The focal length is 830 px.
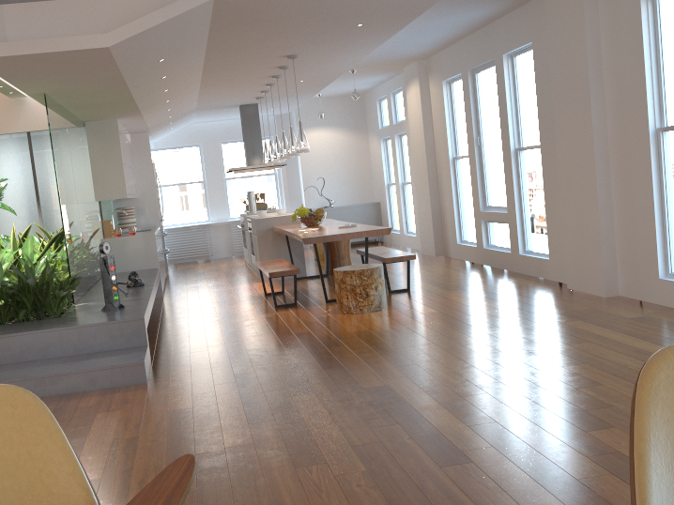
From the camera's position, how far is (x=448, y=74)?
10675 millimetres

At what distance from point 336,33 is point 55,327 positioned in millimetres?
3573

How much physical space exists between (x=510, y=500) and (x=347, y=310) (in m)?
4.58

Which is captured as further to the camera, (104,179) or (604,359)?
(104,179)

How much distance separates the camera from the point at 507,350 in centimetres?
549

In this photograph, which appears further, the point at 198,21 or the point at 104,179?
the point at 104,179

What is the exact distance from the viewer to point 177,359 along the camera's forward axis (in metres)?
6.32

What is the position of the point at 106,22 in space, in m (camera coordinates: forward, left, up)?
(5.60, 1.56, 1.56)

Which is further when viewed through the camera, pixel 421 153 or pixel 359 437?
pixel 421 153

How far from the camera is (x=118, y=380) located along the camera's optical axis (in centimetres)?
556

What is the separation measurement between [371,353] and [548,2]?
12.2ft

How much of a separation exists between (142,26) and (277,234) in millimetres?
5516

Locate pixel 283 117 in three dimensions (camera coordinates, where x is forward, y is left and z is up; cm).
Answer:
(1555, 101, 251)

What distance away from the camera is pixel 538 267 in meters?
8.65

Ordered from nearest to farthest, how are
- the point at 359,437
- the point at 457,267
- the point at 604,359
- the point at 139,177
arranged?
the point at 359,437 < the point at 604,359 < the point at 457,267 < the point at 139,177

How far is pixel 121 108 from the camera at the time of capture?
30.0ft

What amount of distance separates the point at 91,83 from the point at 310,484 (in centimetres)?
475

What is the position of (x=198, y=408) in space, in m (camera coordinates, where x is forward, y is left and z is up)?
(4.78, 0.80, -0.91)

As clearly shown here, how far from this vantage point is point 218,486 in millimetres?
3481

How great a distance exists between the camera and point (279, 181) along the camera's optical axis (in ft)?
51.5

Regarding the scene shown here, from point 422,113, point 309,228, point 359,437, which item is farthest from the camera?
point 422,113

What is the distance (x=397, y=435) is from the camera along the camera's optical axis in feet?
12.9

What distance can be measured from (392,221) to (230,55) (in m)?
7.00
